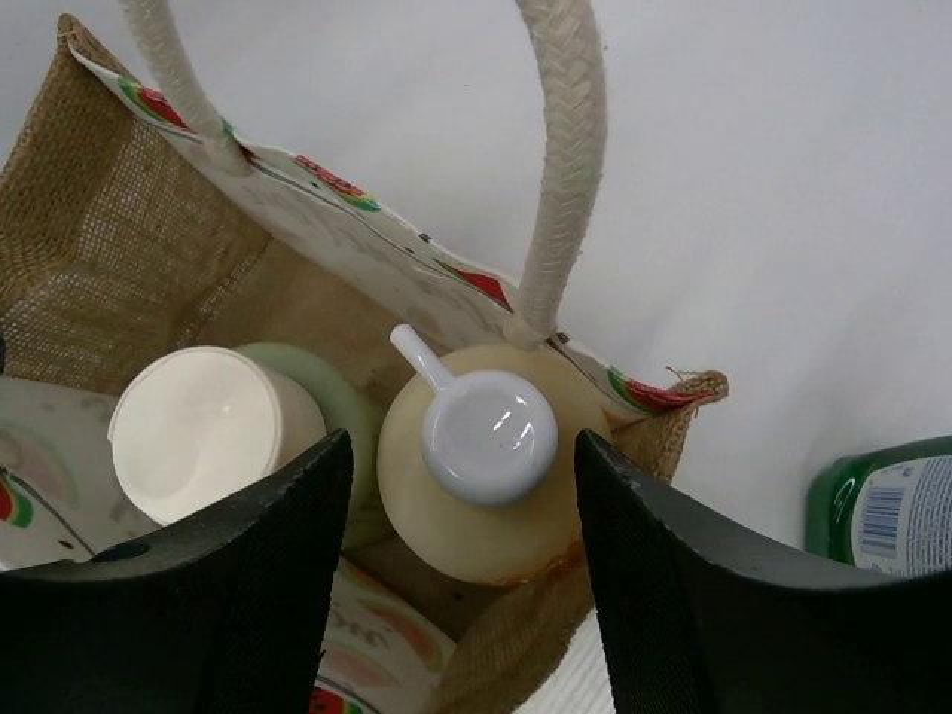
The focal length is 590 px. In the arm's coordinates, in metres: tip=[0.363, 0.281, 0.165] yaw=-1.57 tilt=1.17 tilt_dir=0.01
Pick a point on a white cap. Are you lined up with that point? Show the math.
White cap: at (201, 433)
Spot straight below the gripper: (461, 440)
Gap right in the image ≈ -0.064 m
Gap up in the image ≈ 0.001 m
Image right, in the arm's axes = (cos(yaw), sin(yaw)) = (cos(-1.57), sin(-1.57)) = (0.001, -1.000)
Image up, in the arm's axes = (-sin(yaw), cos(yaw)) = (1.000, 0.001)
Move = gap right * image right + gap up * image up = -0.064 * (0.001, -1.000) + 0.001 * (1.000, 0.001) = (0.001, 0.064) m
Target = tip + move = (0.363, 0.281) + (0.001, 0.064) = (0.364, 0.345) m
Distance to move = sqrt(0.001^2 + 0.064^2) = 0.064 m
Lined up (within 0.02 m)? 0.064 >= 0.02, so no
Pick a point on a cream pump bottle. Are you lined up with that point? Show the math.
Cream pump bottle: at (473, 497)
Spot straight below the gripper: (461, 440)
Gap right in the image ≈ 0.004 m
Gap up in the image ≈ -0.015 m
Image right, in the arm's axes = (cos(yaw), sin(yaw)) = (cos(-1.57), sin(-1.57)) = (0.001, -1.000)
Image up, in the arm's axes = (-sin(yaw), cos(yaw)) = (1.000, 0.001)
Move = gap right * image right + gap up * image up = 0.004 * (0.001, -1.000) + (-0.015) * (1.000, 0.001) = (-0.015, -0.004) m
Target = tip + move = (0.363, 0.281) + (-0.015, -0.004) = (0.348, 0.277) m
Distance to move = sqrt((-0.015)^2 + (-0.004)^2) = 0.016 m
Lined up (within 0.02 m)? 0.016 < 0.02, so yes
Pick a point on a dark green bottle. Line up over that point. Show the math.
Dark green bottle: at (885, 513)
Spot straight below the gripper: (461, 440)
Gap right in the image ≈ 0.165 m
Gap up in the image ≈ -0.015 m
Image right, in the arm's axes = (cos(yaw), sin(yaw)) = (cos(-1.57), sin(-1.57)) = (0.001, -1.000)
Image up, in the arm's axes = (-sin(yaw), cos(yaw)) = (1.000, 0.001)
Move = gap right * image right + gap up * image up = 0.165 * (0.001, -1.000) + (-0.015) * (1.000, 0.001) = (-0.015, -0.165) m
Target = tip + move = (0.363, 0.281) + (-0.015, -0.165) = (0.348, 0.116) m
Distance to move = sqrt((-0.015)^2 + (-0.165)^2) = 0.166 m
Already lined up (within 0.02 m)? 0.166 >= 0.02, so no
